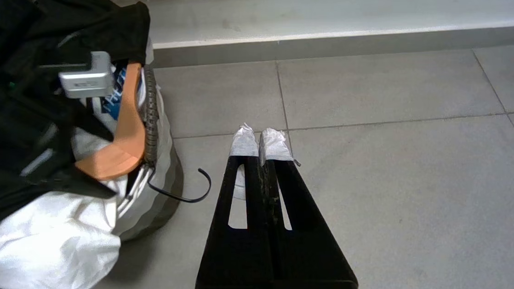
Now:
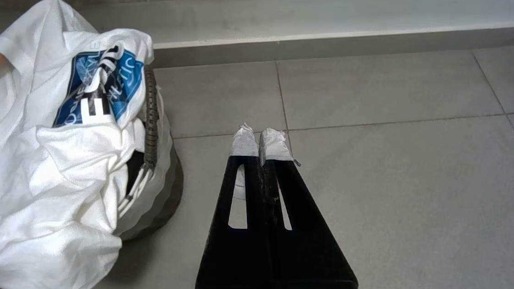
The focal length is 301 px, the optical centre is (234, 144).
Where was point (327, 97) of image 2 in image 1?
[327, 97]
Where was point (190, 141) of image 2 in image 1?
[190, 141]
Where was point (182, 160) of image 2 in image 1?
[182, 160]
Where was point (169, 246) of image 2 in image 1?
[169, 246]
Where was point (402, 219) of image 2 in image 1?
[402, 219]
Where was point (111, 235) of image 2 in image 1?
[110, 234]
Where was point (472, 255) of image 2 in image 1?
[473, 254]
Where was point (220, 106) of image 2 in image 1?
[221, 106]
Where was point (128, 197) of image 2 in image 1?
[128, 197]
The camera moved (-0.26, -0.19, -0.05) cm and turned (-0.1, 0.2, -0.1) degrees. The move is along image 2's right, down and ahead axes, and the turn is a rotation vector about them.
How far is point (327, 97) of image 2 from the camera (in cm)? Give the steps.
In image 1: (327, 97)
Lens distortion: small
Without the rotation = (327, 97) rotated by (0.1, -0.2, 0.1) degrees = (326, 97)
Parallax in x = 326 - 327 = -1 px, too small to triangulate
Depth ≈ 82.7 cm
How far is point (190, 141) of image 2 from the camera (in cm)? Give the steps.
In image 1: (190, 141)
Lens distortion: small
Without the rotation = (190, 141) rotated by (0.1, -0.2, 0.1) degrees = (189, 140)
Parallax in x = 189 - 190 = -1 px, too small to triangulate
Depth ≈ 77.8 cm
